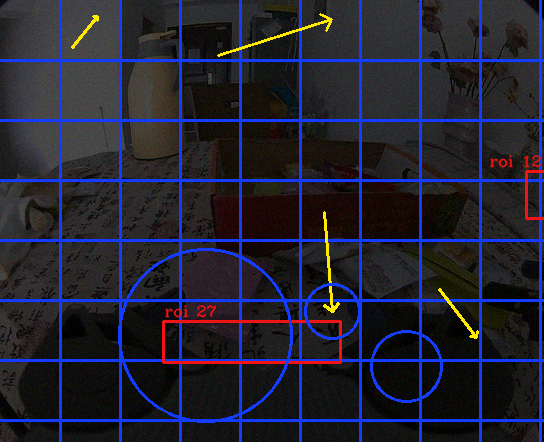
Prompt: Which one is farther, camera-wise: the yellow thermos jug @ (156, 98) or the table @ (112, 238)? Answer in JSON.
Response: {"estimate": "yellow thermos jug"}

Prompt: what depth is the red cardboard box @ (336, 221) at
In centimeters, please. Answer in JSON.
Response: {"estimate_cm": 24}

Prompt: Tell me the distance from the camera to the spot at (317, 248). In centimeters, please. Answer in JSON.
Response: {"estimate_cm": 21}

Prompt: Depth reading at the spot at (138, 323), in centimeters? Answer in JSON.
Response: {"estimate_cm": 8}

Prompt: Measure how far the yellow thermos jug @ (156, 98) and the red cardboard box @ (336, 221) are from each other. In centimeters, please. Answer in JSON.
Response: {"estimate_cm": 48}

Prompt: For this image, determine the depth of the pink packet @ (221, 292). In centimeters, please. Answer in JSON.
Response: {"estimate_cm": 19}

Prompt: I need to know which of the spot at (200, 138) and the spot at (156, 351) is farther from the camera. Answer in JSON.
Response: {"estimate": "spot at (200, 138)"}

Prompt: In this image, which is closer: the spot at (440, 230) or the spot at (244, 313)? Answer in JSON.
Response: {"estimate": "spot at (244, 313)"}

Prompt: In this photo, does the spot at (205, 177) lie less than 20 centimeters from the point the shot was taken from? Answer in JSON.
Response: {"estimate": false}

